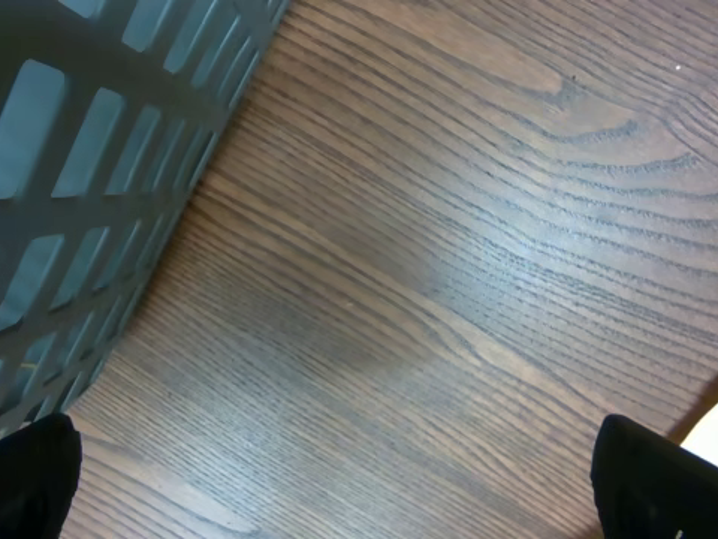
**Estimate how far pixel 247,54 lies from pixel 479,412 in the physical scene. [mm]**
Around 205 mm

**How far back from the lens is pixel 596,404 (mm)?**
Around 253 mm

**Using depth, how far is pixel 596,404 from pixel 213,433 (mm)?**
Around 203 mm

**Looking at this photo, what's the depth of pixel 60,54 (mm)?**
Around 83 mm

